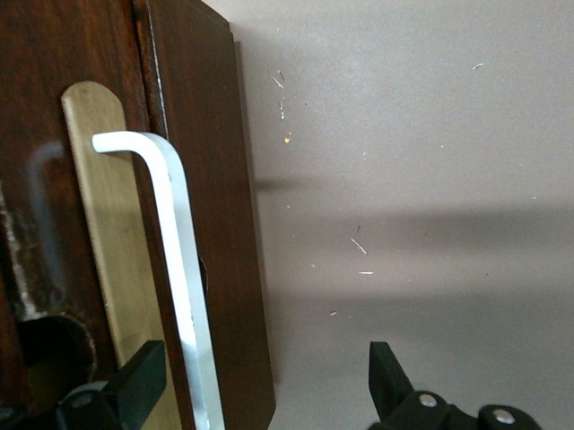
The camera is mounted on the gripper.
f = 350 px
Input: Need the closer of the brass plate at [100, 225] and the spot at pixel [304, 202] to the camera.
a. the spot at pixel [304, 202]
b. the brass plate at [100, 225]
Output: b
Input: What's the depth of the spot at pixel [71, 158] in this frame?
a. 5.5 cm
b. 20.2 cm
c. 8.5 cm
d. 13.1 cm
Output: d
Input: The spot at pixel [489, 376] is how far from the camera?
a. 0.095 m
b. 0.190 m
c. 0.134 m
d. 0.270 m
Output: d
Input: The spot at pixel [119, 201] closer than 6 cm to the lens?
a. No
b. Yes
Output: a
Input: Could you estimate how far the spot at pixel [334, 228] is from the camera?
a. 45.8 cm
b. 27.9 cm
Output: b
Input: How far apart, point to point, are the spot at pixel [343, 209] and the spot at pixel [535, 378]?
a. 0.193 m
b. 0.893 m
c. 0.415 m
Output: a
